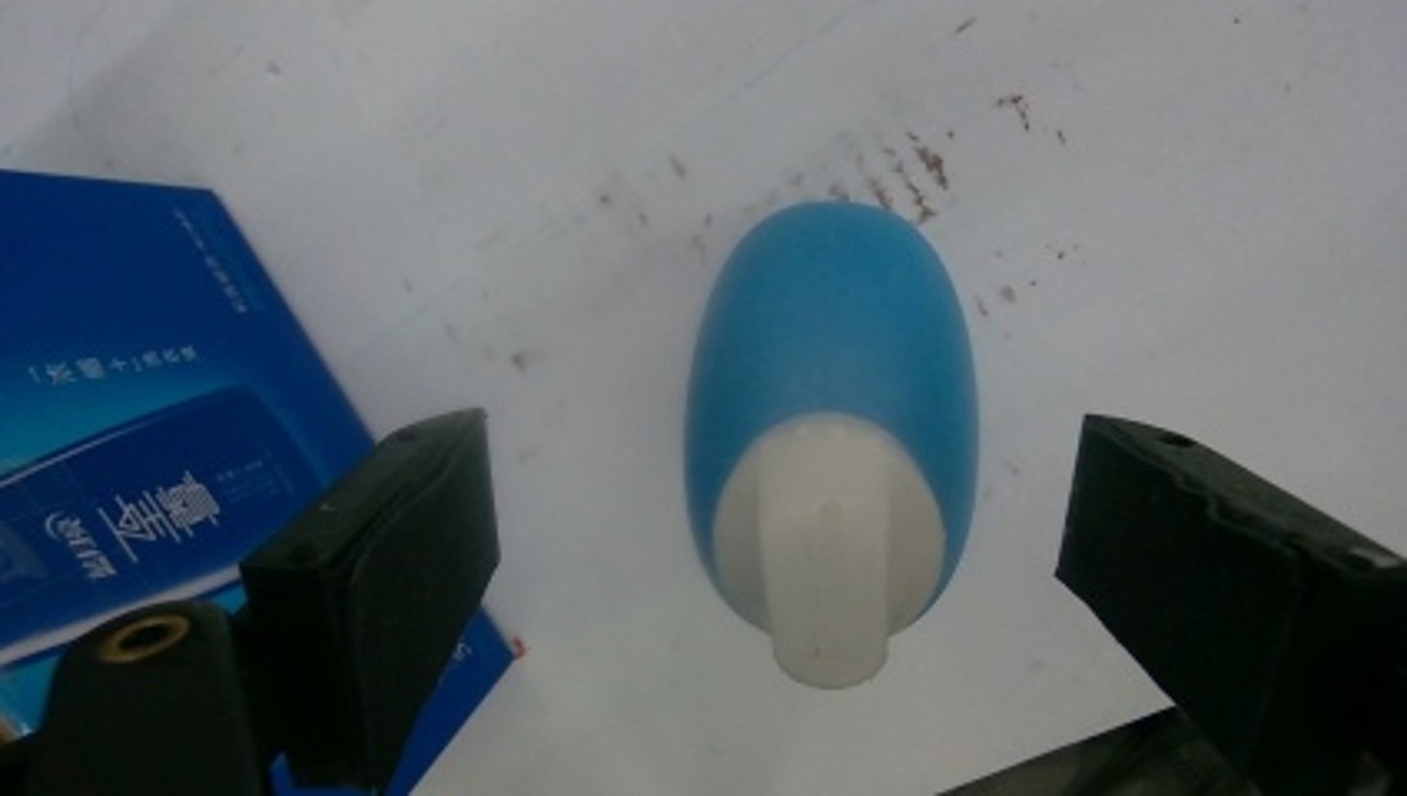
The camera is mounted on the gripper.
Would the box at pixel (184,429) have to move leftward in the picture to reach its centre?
no

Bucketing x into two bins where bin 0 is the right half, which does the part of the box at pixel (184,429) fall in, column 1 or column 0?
column 1

